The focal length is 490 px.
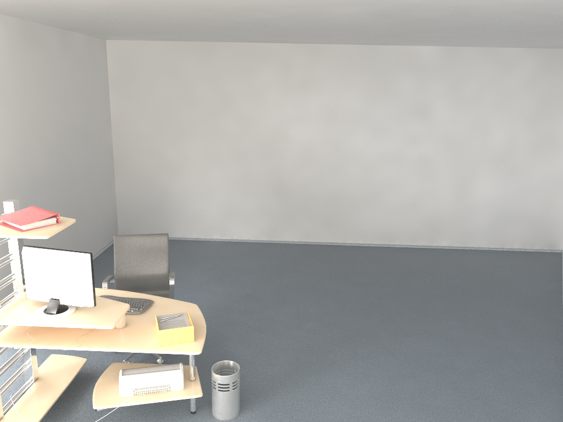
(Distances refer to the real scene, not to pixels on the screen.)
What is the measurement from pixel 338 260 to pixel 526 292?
7.95 feet

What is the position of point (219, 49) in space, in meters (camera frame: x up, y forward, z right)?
(2.33, 7.03, -0.90)

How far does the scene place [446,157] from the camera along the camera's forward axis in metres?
7.28

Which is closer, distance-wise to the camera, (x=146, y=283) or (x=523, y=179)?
(x=146, y=283)

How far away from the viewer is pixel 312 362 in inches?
172

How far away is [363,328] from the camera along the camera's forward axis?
499 centimetres

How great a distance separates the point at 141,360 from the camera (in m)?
4.34

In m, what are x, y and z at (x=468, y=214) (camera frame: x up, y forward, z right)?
(-0.05, 7.48, 2.86)

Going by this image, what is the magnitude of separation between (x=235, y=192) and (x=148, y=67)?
223 cm

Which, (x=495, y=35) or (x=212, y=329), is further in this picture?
(x=495, y=35)

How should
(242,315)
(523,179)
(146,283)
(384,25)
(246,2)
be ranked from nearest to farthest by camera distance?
(246,2), (146,283), (384,25), (242,315), (523,179)

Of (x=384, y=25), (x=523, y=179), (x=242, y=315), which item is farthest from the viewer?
(x=523, y=179)

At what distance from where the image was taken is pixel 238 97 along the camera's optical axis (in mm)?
7179

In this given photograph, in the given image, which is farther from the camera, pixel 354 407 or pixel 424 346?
pixel 424 346

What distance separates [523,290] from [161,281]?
4.41 m

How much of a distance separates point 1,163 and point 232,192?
3.46 m

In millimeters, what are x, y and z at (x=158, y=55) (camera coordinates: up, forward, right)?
(2255, 7079, -1784)

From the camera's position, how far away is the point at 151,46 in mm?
7051

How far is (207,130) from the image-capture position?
7.32 m

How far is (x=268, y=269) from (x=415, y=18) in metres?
3.63

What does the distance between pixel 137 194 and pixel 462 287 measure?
16.1 feet

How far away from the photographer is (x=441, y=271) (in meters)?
6.64

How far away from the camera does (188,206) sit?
7.62 m
